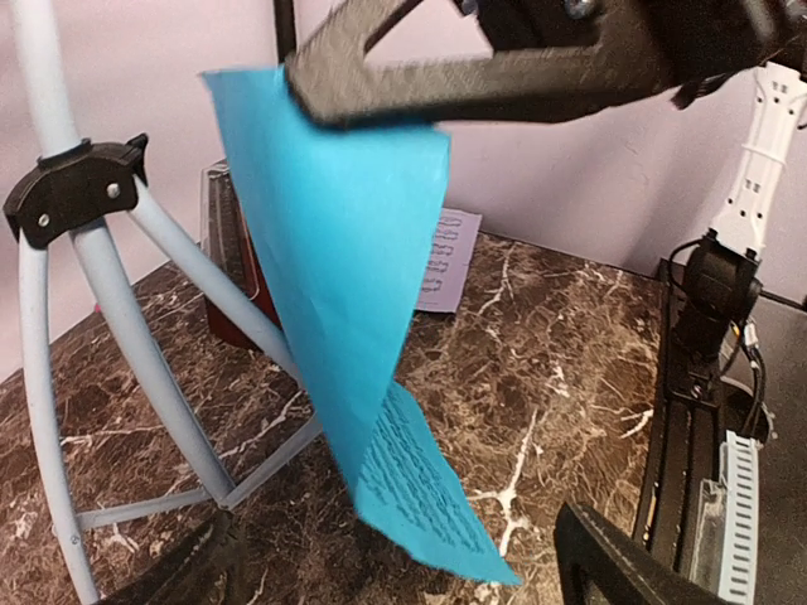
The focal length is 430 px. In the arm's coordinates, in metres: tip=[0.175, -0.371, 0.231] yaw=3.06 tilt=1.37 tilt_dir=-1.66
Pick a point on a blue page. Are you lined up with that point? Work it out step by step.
Blue page: at (341, 204)
Where the gripper would land if lowered vertically: below the picture
Error right in the picture ≈ -0.012 m
Error up in the picture ≈ 0.032 m
Picture right, in the arm's axes = (cos(yaw), sin(yaw)) = (cos(3.06), sin(3.06)) = (-0.997, 0.082)
Picture up, in the arm's axes = (-sin(yaw), cos(yaw)) = (-0.082, -0.997)
Move = error right × picture right + error up × picture up = -0.012 × (-0.997, 0.082) + 0.032 × (-0.082, -0.997) = (0.009, -0.033) m
Goal = tip + move = (0.175, -0.371) + (0.009, -0.033) = (0.184, -0.404) m
Distance to move = √(0.009² + (-0.033)²) = 0.034 m
Lined up (within 0.02 m)? 0.034 ≥ 0.02, so no
